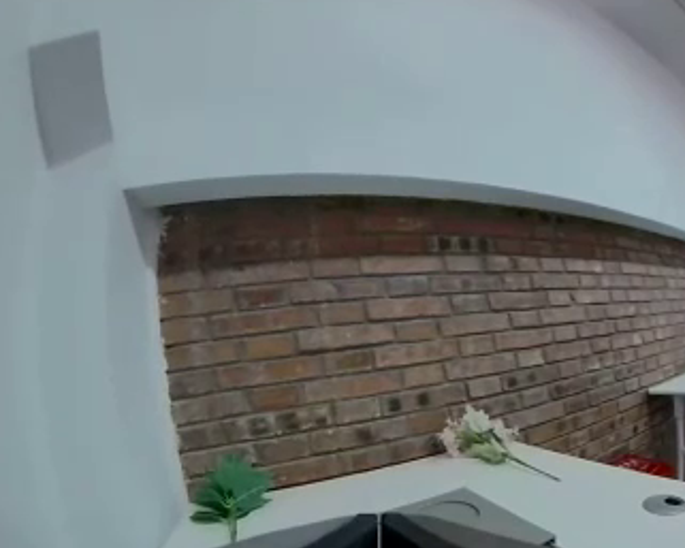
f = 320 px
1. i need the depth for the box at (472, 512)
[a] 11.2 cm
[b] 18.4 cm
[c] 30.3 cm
c
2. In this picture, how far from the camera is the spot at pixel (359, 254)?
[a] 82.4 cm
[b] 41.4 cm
a
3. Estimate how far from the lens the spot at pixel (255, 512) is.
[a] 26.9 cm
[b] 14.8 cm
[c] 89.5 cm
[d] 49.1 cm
d
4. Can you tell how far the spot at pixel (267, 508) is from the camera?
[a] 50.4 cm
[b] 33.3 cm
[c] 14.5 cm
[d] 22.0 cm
a
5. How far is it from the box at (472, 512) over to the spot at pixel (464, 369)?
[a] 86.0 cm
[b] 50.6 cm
b
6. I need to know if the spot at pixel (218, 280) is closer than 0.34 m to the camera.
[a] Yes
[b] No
b
